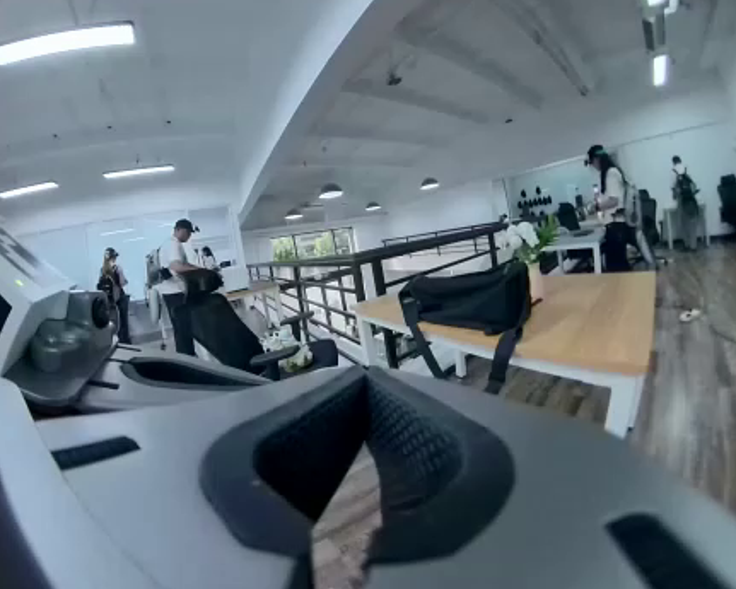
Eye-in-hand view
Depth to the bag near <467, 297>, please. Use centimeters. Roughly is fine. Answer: 77 centimeters
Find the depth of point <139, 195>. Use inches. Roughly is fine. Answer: 138 inches
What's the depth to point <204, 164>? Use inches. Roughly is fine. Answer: 153 inches
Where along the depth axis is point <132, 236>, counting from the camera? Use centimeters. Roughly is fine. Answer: 359 centimeters
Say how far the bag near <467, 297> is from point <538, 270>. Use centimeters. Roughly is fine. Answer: 37 centimeters
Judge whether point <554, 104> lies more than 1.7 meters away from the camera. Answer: yes
